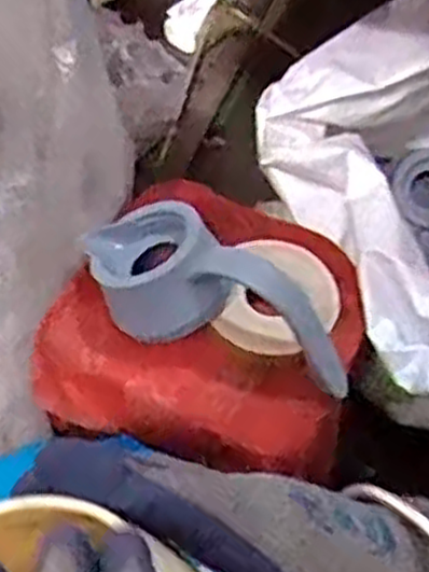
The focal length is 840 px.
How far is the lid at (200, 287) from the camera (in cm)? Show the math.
Opposite edges: (99, 228), (342, 398)
True span ~ 20.6 cm
Apparent span = sqrt((342 - 99)**2 + (398 - 228)**2) = 297 px
Depth = focal length * true span / apparent span = 840 * 20.6 / 297 = 58.3 cm
